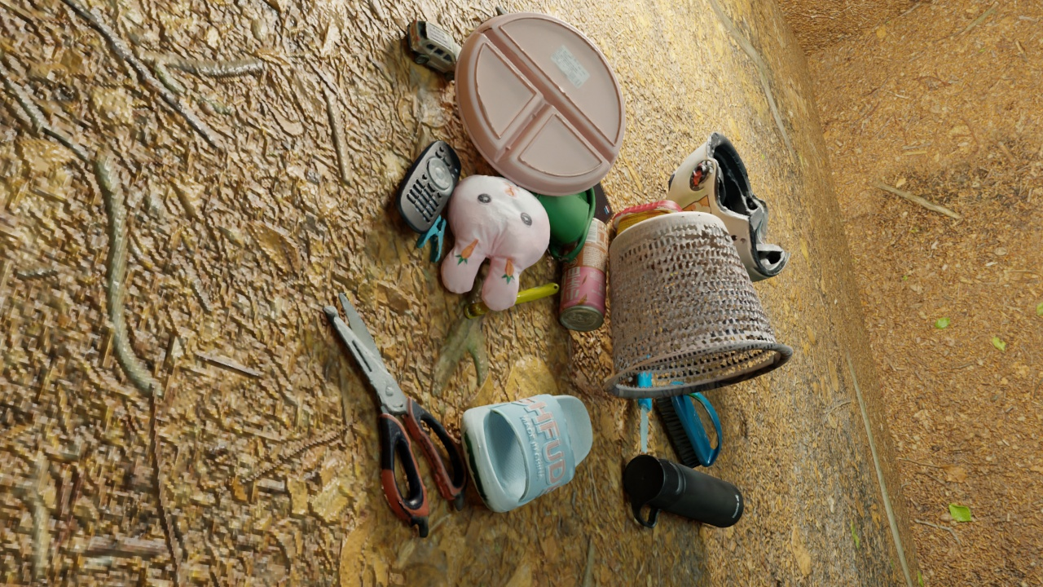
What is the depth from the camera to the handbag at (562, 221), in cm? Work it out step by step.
Opposite edges: (564, 195), (565, 262)
Physical size parallel to the image plane ≈ 8.3 cm
Apparent size = √((565 - 564)² + (262 - 195)²) = 67 px
Focal length ≈ 750 px
Depth = focal length · physical size / apparent size = 750 · 8.3 / 67 = 92.9 cm
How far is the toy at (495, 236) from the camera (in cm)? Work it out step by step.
Opposite edges: (494, 176), (494, 311)
Physical size parallel to the image plane ≈ 14.5 cm
Apparent size = 311 - 176 = 135 px
Depth = focal length · physical size / apparent size = 750 · 14.5 / 135 = 80.6 cm
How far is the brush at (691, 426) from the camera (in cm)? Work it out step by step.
Opposite edges: (679, 395), (709, 466)
Physical size parallel to the image plane ≈ 11.3 cm
Apparent size = √((709 - 679)² + (466 - 395)²) = 77 px
Depth = focal length · physical size / apparent size = 750 · 11.3 / 77 = 110.1 cm
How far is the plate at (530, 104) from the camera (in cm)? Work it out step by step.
Opposite edges: (539, 13), (539, 193)
Physical size parallel to the image plane ≈ 21.1 cm
Apparent size = 193 - 13 = 180 px
Depth = focal length · physical size / apparent size = 750 · 21.1 / 180 = 87.9 cm
